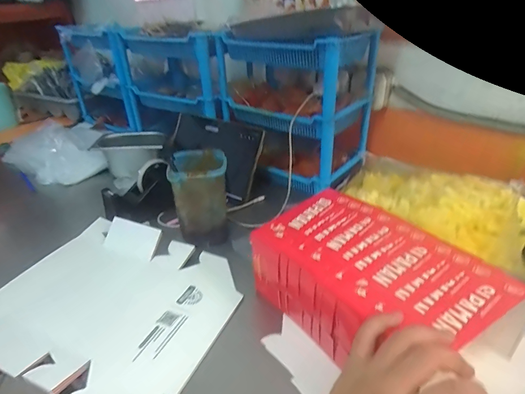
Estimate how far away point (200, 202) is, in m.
0.58
